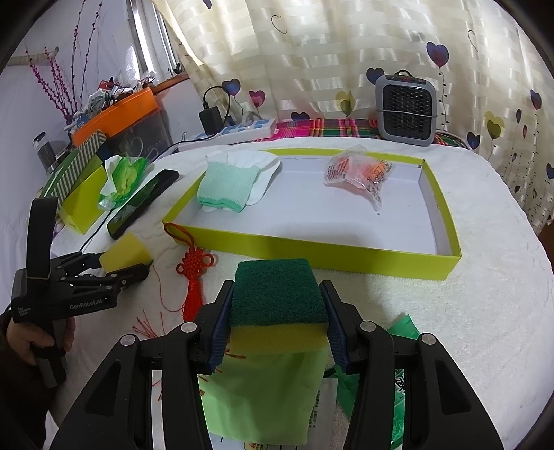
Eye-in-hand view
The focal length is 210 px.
1. What depth would a depth sensor at the camera report for the point at column 424, row 363? Answer in a sentence.
The point at column 424, row 363 appears at a camera distance of 0.049m.
2. Is the point at column 366, row 242 nearer to the camera than the point at column 283, row 326, or the other way round? Answer in a sentence.
Between the point at column 283, row 326 and the point at column 366, row 242, the one closer to the camera is the point at column 283, row 326.
3. Estimate how far the point at column 424, row 363 lies from the point at column 177, row 329 in the physical scene. Answer in a sentence.
The estimated distance from the point at column 424, row 363 to the point at column 177, row 329 is 0.093m.
4. I need to know: is the point at column 177, row 329 nearer the camera than the point at column 298, row 390 is? (yes/no)
Yes.
5. Of the point at column 303, row 398 and the point at column 172, row 155, which lies nearer to the camera? Answer in a sentence.
The point at column 303, row 398 and the point at column 172, row 155 differ in depth, and the closer of them is the point at column 303, row 398.
6. The point at column 298, row 390 to the point at column 172, row 155, how far? Answer in a sentence.
In the real scene, the point at column 298, row 390 and the point at column 172, row 155 are separated by 0.517m, point to point.
